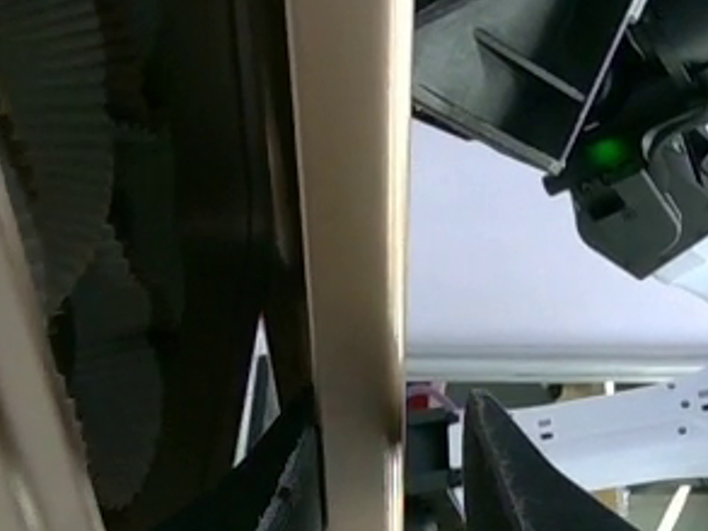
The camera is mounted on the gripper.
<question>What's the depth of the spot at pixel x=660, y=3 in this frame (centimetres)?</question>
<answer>36.4</answer>
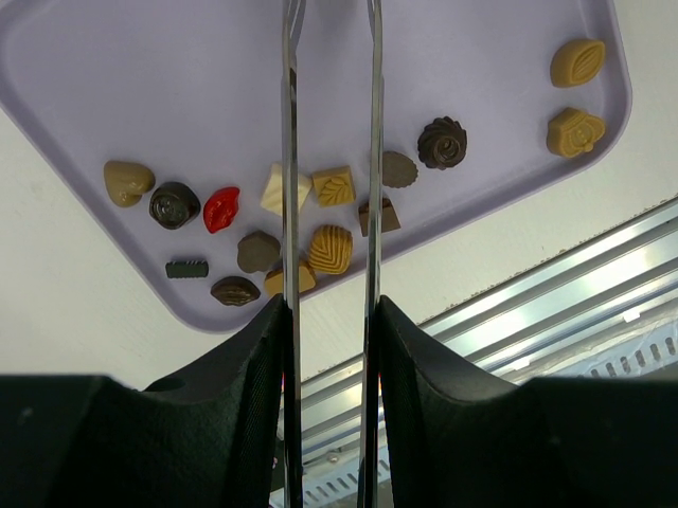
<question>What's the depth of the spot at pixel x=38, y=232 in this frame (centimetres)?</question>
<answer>27.2</answer>
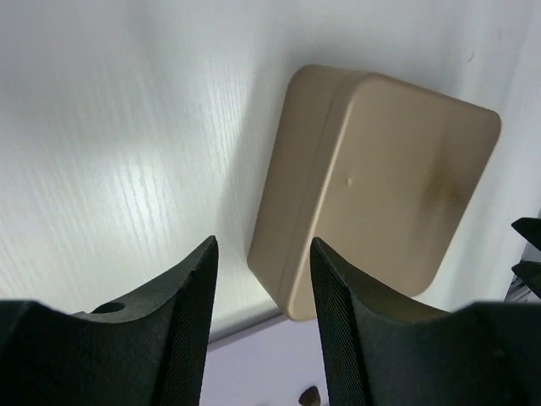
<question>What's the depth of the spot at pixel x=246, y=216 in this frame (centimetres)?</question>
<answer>26.4</answer>
